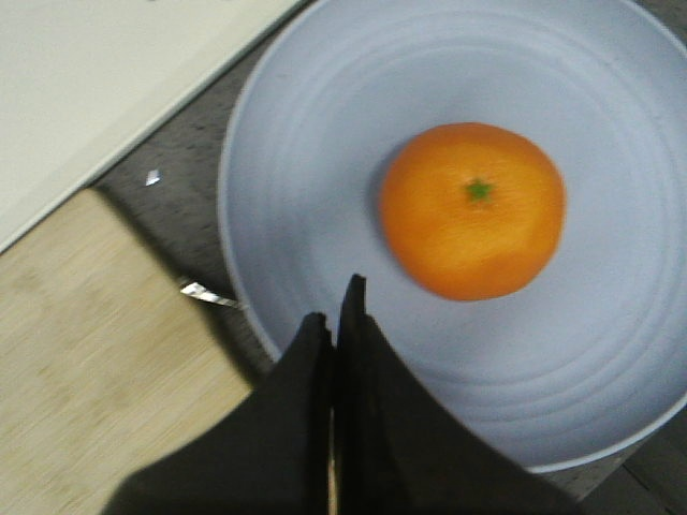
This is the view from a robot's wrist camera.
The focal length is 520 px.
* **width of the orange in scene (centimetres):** 6.8
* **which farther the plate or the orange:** plate
